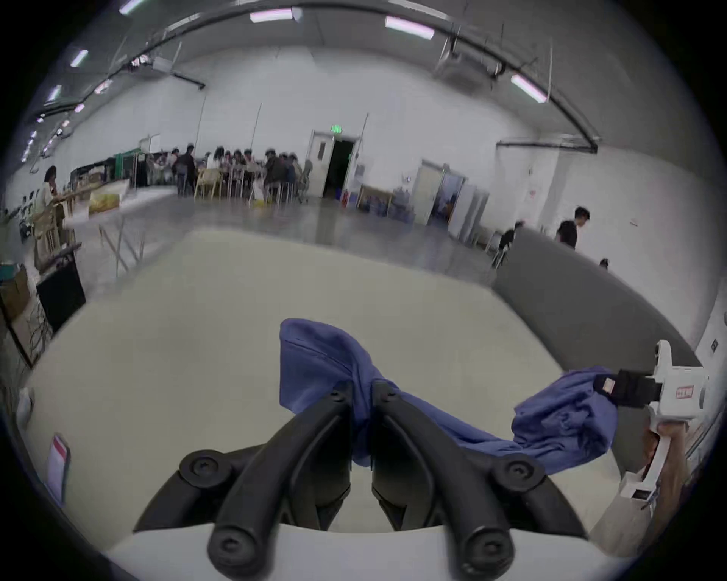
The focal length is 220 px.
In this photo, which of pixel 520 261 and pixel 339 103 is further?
pixel 339 103

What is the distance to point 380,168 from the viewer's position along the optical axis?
610.6 cm

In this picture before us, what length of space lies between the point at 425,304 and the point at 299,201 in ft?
18.234

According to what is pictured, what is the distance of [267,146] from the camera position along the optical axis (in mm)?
5416

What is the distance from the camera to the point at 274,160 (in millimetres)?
3675

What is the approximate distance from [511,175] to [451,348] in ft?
28.890

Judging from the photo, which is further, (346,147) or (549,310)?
(346,147)

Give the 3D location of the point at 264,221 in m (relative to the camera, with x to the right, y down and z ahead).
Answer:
(-1.660, -1.164, 3.227)

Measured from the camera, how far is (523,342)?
34.03 inches

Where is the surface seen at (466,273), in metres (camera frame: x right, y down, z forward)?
(1.973, -0.349, 3.818)

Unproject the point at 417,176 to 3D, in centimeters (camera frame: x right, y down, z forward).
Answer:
(174.8, -378.8, 626.8)

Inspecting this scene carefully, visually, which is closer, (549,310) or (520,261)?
(549,310)

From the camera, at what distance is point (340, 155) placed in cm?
599.8

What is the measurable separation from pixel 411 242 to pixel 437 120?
4.719 m

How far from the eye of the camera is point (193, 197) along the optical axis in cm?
384.1

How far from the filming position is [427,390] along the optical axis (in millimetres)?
523

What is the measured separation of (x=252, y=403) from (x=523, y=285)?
4.588ft

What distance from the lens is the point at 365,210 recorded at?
622.4 centimetres

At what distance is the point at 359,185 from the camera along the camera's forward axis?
6226mm

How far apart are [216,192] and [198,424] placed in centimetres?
563.6

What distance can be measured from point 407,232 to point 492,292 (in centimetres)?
452.8

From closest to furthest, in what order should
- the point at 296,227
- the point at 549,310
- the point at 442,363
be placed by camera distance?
1. the point at 442,363
2. the point at 549,310
3. the point at 296,227

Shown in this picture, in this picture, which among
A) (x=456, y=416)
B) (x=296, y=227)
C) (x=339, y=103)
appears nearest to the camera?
(x=456, y=416)
